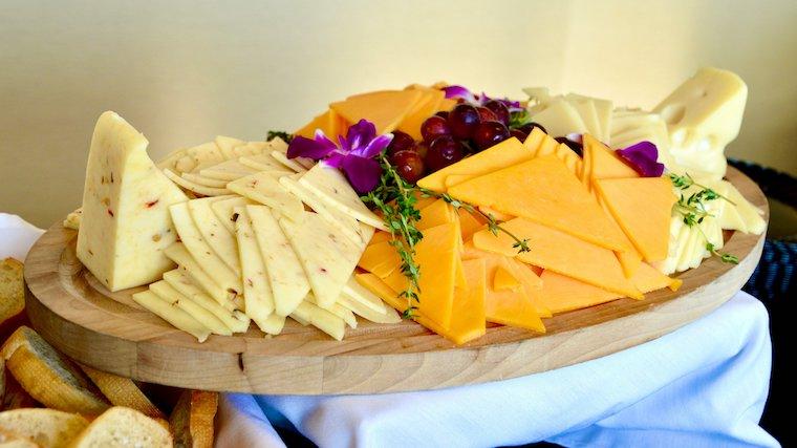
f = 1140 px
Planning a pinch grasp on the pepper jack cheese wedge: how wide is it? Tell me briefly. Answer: The pepper jack cheese wedge: about 0.062 meters.
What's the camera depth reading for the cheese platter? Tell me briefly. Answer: 0.702 meters or so.
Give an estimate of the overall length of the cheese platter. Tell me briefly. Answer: Around 0.455 meters long.
